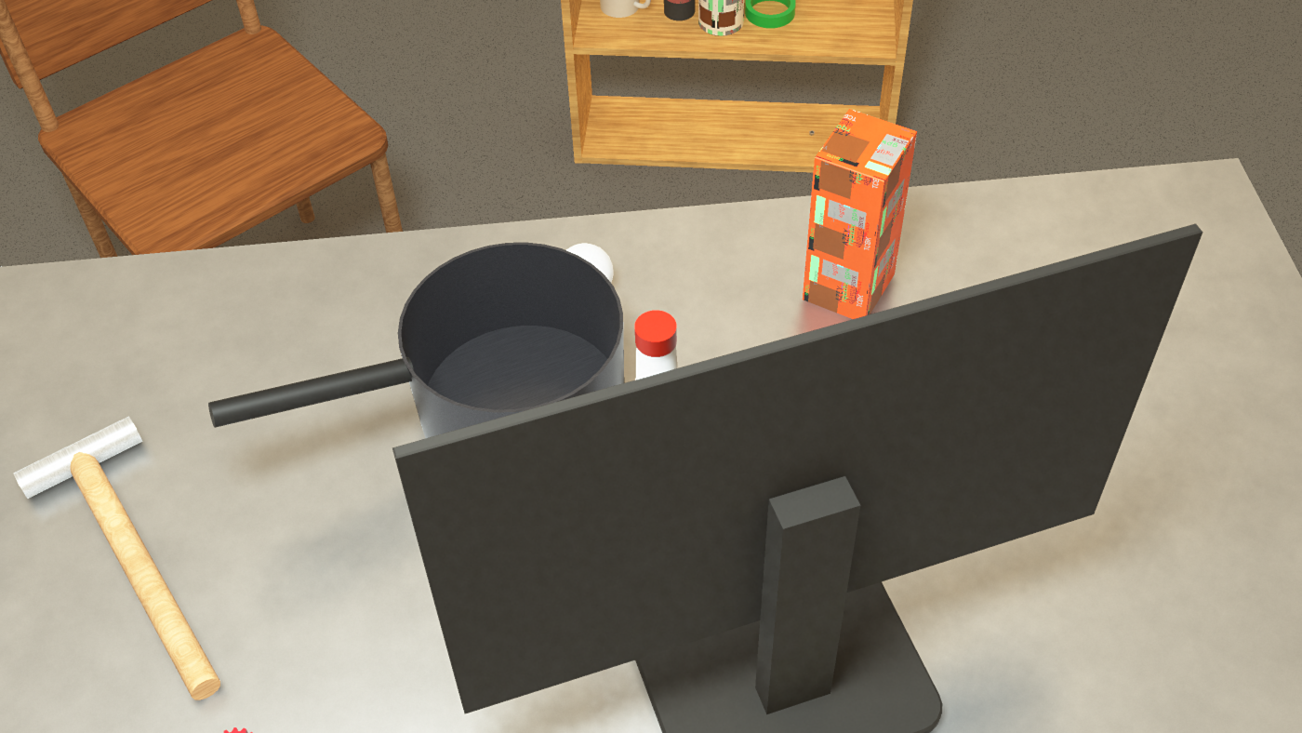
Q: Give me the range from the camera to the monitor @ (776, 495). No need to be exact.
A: 3 ft.
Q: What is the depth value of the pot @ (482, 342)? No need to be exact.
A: 5 ft.
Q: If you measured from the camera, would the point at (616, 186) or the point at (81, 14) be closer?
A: The point at (81, 14).
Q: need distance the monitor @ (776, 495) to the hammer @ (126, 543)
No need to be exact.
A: 2 ft.
